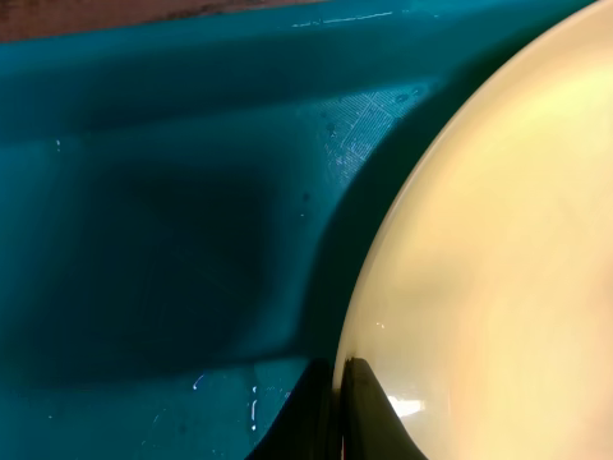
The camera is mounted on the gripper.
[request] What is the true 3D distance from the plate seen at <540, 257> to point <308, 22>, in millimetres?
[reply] 81 millimetres.
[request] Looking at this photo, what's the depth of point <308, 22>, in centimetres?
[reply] 8.3 centimetres.
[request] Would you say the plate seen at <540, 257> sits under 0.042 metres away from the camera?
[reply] No.
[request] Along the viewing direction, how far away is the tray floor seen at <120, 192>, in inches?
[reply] 3.9 inches.
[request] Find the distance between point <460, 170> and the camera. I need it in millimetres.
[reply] 97 millimetres.
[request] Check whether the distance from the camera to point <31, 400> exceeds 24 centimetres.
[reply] No.
